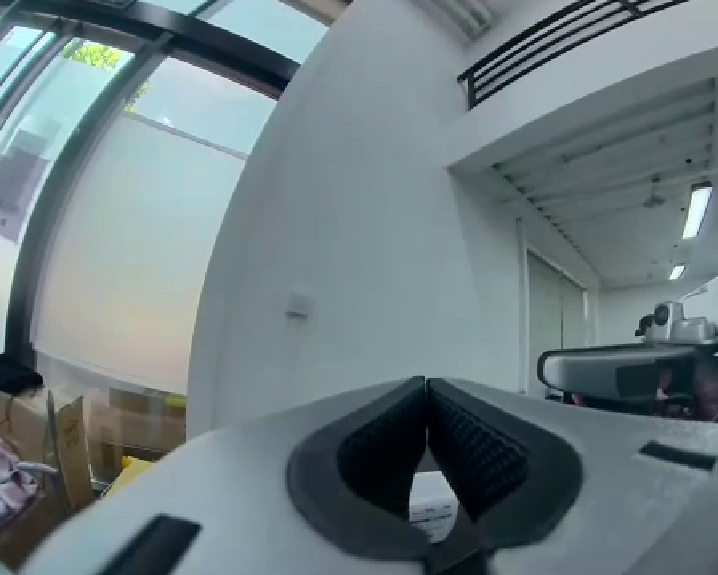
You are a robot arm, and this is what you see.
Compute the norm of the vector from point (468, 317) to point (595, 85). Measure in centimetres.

About 160.2 centimetres.

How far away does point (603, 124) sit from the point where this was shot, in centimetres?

About 84.4 centimetres.

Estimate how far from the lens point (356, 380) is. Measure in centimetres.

About 109.4 centimetres.

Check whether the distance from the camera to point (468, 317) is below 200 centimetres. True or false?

True.

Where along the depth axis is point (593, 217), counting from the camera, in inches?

About 69.9 inches.

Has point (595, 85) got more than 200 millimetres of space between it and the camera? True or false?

True.

